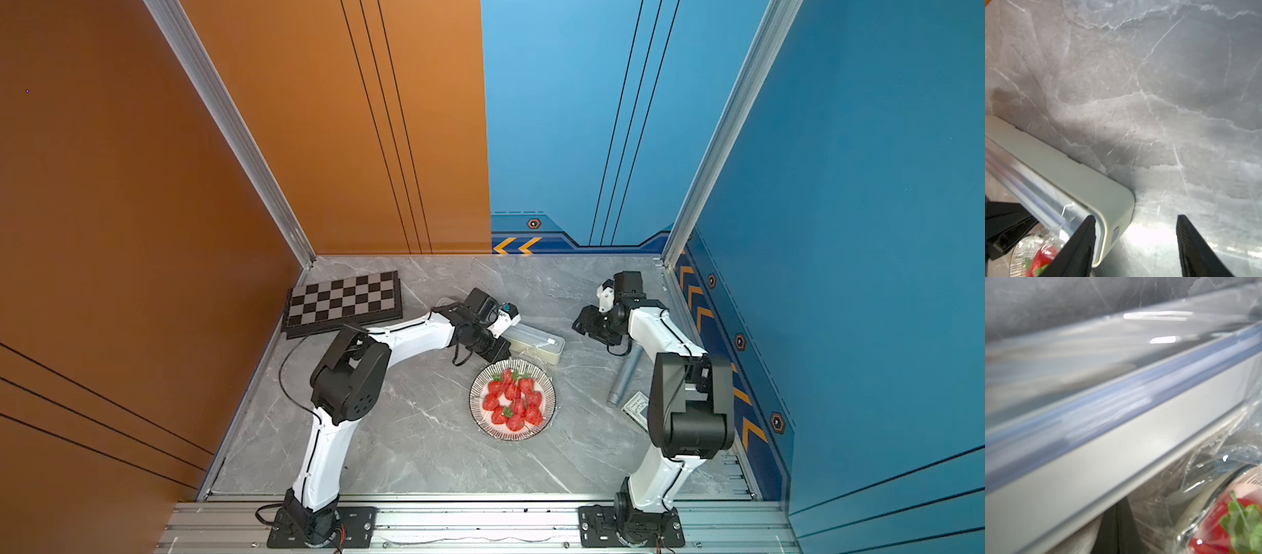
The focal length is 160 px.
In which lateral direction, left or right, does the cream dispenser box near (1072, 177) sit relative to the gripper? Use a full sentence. To center on the cream dispenser box near (1072, 177), the arm must translate left.
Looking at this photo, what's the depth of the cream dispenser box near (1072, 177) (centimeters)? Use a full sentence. The z-distance from the camera to the cream dispenser box near (1072, 177) is 18.2 cm.
